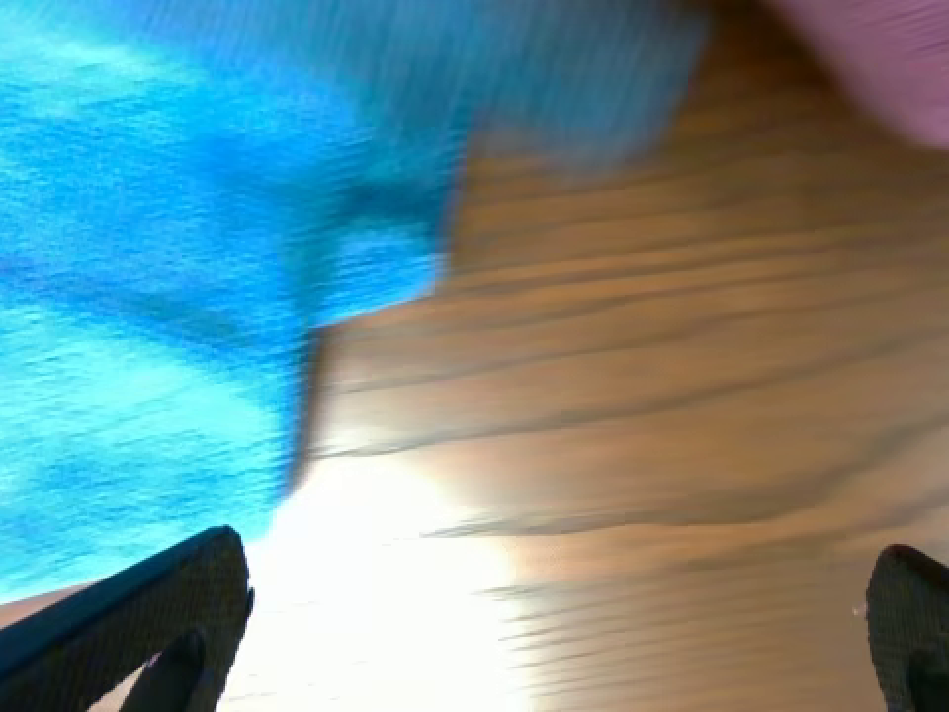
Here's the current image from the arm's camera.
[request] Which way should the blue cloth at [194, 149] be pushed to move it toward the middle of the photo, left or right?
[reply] right
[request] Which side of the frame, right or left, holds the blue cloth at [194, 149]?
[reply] left
